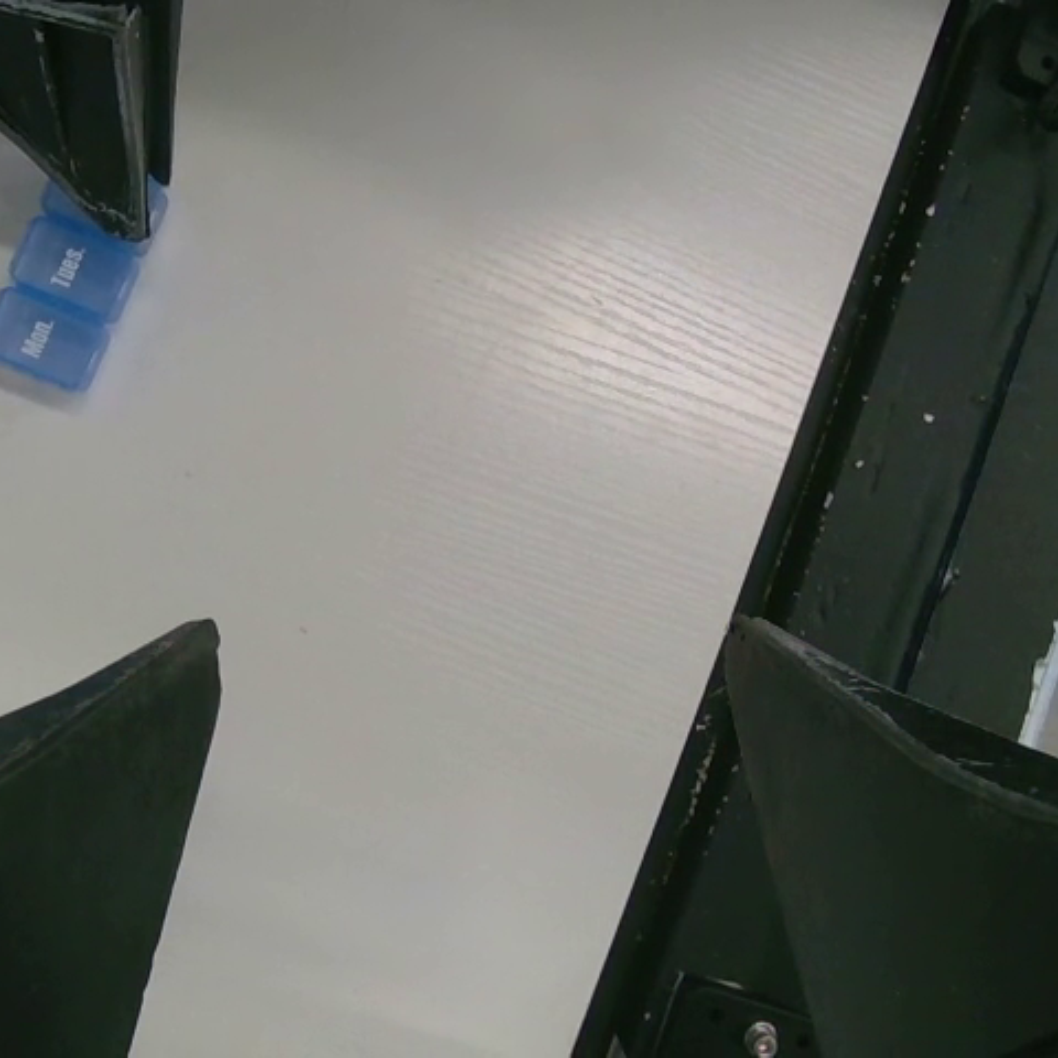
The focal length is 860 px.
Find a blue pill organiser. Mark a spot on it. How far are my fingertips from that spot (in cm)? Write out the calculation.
Where the fingertips would meet: at (472, 638), depth ≈ 14.9 cm
Blue pill organiser: at (76, 274), depth ≈ 31.6 cm
Forward = object depth - fingertip depth = 31.6 - 14.9 = 16.7 cm
Right of the fingertips ≈ -14.9 cm
Down from the fingertips ≈ -11.4 cm
Distance = √(forward² + right² + down²) = √(16.7² + (-14.9)² + (-11.4)²) = 25.1 cm
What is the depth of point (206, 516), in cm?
34.3
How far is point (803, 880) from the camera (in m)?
0.112
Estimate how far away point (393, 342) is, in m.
0.350
